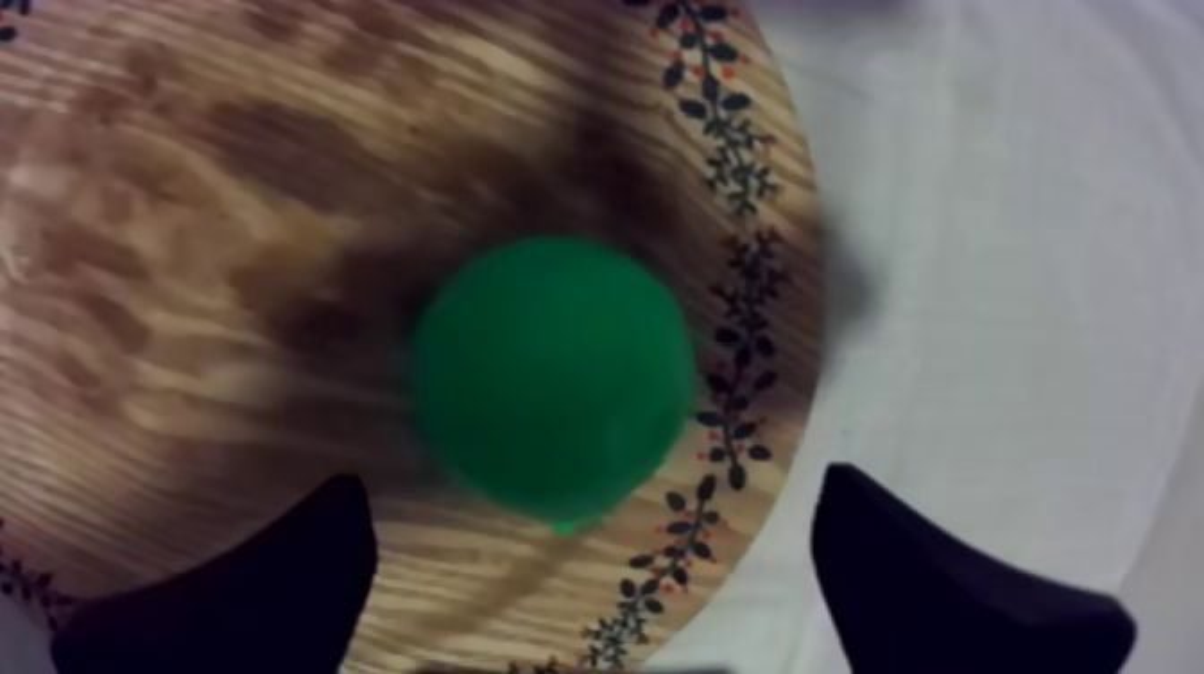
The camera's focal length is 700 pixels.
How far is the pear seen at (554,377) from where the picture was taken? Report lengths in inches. about 5.4in
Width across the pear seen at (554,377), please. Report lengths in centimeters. about 6.0cm
